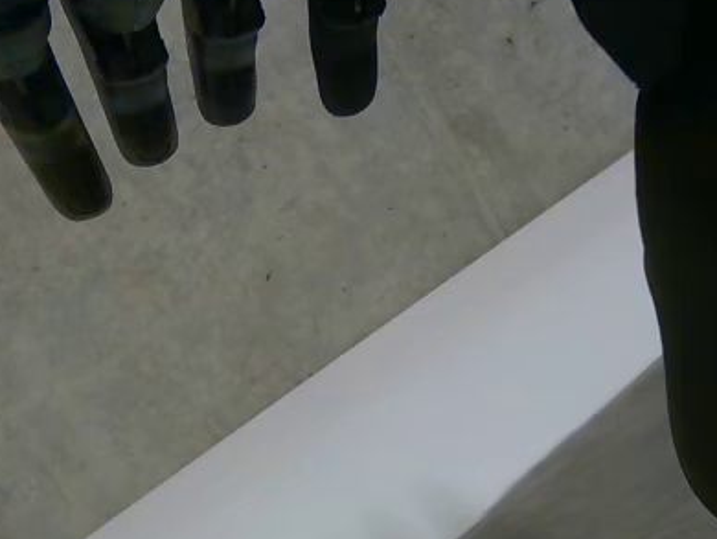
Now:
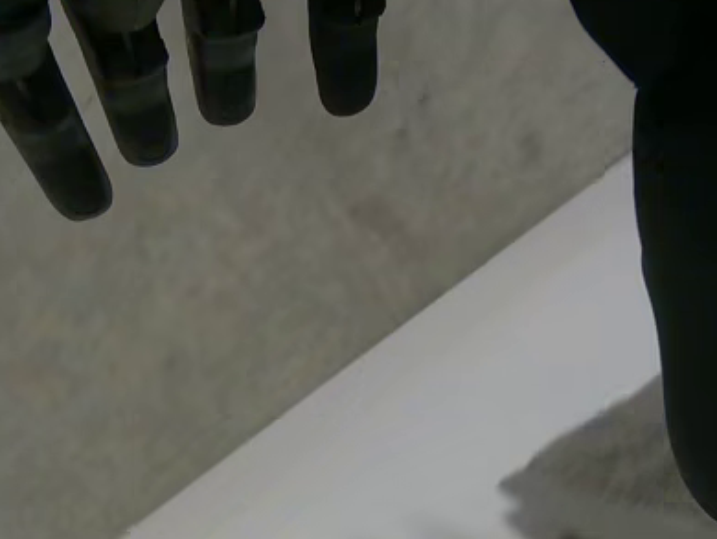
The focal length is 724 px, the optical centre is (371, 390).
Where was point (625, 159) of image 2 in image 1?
out of view
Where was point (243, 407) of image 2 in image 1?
[337, 321]
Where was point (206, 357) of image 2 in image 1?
[303, 270]
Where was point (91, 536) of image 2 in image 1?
[188, 442]
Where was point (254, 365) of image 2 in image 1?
[350, 279]
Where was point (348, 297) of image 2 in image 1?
[445, 212]
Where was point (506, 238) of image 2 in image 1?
[610, 155]
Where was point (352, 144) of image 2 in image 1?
[456, 52]
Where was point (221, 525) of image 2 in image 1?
[320, 432]
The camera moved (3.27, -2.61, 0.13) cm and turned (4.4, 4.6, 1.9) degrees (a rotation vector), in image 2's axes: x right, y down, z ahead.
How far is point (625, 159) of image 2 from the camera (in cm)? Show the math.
Match in image 1: out of view, so can't triangulate
Depth by eye: about 77.4 cm
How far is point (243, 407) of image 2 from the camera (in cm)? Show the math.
Match in image 1: (337, 321)
Lens distortion: small
With the camera's turn undone = (337, 321) rotated by (-4.4, -4.6, -1.9) degrees = (277, 379)
Parallax in x = 277 - 243 = 34 px
Pixels from centre = 277 - 371 = -94 px
Depth = (focal length * move right - pixels from centre * move ahead) / parallax = (724 * 3.27 - (-94) * 0.13) / 34 = (2367.48 - (-12.22)) / 34 = 2379.7 / 34 = 70.0 cm
